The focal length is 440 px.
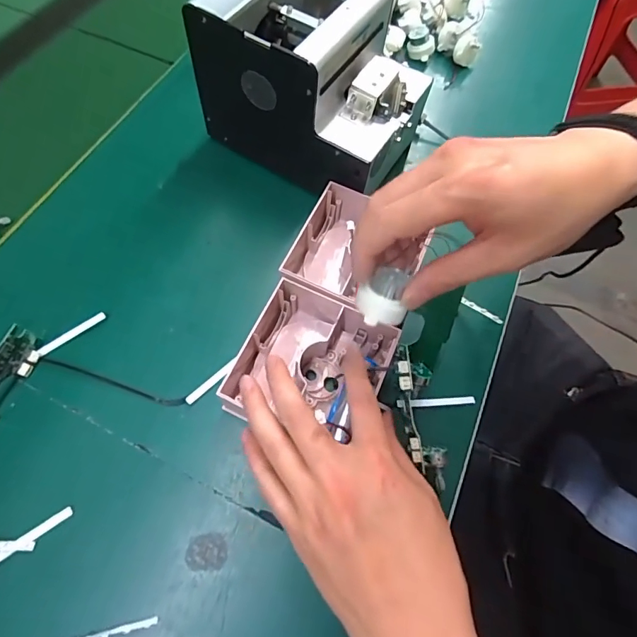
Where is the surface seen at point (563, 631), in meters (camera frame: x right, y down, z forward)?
(0.203, 0.256, 0.405)

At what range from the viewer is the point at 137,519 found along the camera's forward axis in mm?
317

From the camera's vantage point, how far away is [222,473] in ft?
1.084

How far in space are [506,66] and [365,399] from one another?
0.517 meters

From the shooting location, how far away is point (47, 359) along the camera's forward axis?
34.6cm

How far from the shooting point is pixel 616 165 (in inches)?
8.53

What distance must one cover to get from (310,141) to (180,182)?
14.6 cm

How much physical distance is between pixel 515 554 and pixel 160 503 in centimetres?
32.7

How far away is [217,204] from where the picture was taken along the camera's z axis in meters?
0.417

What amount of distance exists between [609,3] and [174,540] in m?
1.435

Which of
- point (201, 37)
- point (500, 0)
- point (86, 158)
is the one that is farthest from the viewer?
point (500, 0)

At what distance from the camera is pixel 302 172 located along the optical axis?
0.399m

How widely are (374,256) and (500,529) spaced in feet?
1.140

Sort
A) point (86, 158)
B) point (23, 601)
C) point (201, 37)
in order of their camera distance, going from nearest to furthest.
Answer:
point (23, 601)
point (201, 37)
point (86, 158)

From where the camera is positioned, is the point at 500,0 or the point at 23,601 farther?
the point at 500,0

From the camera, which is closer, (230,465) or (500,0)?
(230,465)

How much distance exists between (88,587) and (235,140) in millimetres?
369

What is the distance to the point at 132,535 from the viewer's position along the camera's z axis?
0.314m

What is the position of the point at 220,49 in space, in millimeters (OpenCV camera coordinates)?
(-79, -216, 323)

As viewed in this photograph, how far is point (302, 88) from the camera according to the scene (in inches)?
12.26

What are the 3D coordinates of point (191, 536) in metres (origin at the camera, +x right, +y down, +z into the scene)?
(-0.087, 0.144, 0.317)

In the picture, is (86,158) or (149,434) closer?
(149,434)

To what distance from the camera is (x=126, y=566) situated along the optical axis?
307 millimetres
